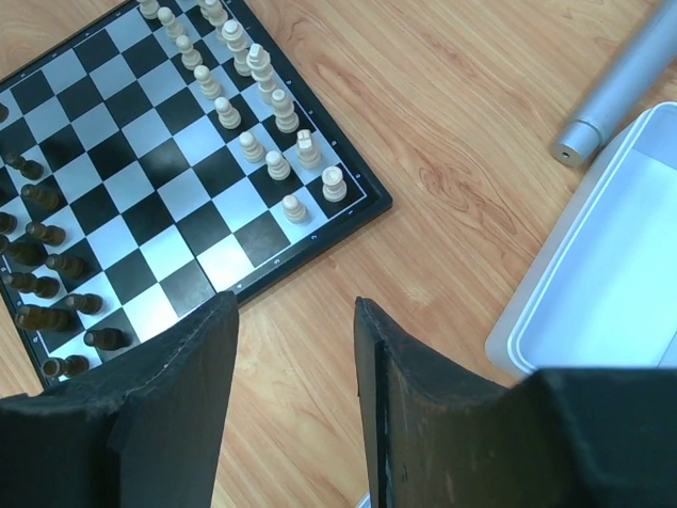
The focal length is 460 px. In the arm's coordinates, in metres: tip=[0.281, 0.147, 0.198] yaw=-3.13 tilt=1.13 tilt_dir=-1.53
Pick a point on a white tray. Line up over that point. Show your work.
White tray: at (644, 286)
Where the gripper would land: (325, 338)
Gap right in the image ≈ 0.219 m
Gap up in the image ≈ 0.032 m
Image right, in the arm's axes = (cos(yaw), sin(yaw)) = (cos(-3.13), sin(-3.13)) = (-1.000, -0.012)
Image up, in the arm's axes = (-sin(yaw), cos(yaw)) = (0.012, -1.000)
Move = gap right × image right + gap up × image up = 0.219 × (-1.000, -0.012) + 0.032 × (0.012, -1.000) = (-0.219, -0.035) m
Target = tip + move = (0.281, 0.147) + (-0.219, -0.035) = (0.062, 0.112) m
Distance to move = √((-0.219)² + (-0.035)²) = 0.222 m
Lined up to begin with (within 0.02 m)? 0.222 ≥ 0.02, so no
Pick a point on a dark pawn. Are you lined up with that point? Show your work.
Dark pawn: at (22, 283)
Where the gripper would land: (325, 338)
Gap right in the image ≈ -0.203 m
Gap up in the image ≈ 0.035 m
Image right, in the arm's axes = (cos(yaw), sin(yaw)) = (cos(-3.13), sin(-3.13)) = (-1.000, -0.012)
Image up, in the arm's axes = (-sin(yaw), cos(yaw)) = (0.012, -1.000)
Move = gap right × image right + gap up × image up = -0.203 × (-1.000, -0.012) + 0.035 × (0.012, -1.000) = (0.203, -0.033) m
Target = tip + move = (0.281, 0.147) + (0.203, -0.033) = (0.484, 0.114) m
Distance to move = √(0.203² + (-0.033)²) = 0.206 m
Lined up (within 0.02 m)? 0.206 ≥ 0.02, so no
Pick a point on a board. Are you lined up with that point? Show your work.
Board: at (179, 231)
Where the gripper would land: (325, 338)
Gap right in the image ≈ -0.106 m
Gap up in the image ≈ 0.078 m
Image right, in the arm's axes = (cos(yaw), sin(yaw)) = (cos(-3.13), sin(-3.13)) = (-1.000, -0.012)
Image up, in the arm's axes = (-sin(yaw), cos(yaw)) = (0.012, -1.000)
Move = gap right × image right + gap up × image up = -0.106 × (-1.000, -0.012) + 0.078 × (0.012, -1.000) = (0.107, -0.077) m
Target = tip + move = (0.281, 0.147) + (0.107, -0.077) = (0.388, 0.070) m
Distance to move = √(0.107² + (-0.077)²) = 0.132 m
Lined up (within 0.02 m)? 0.132 ≥ 0.02, so no
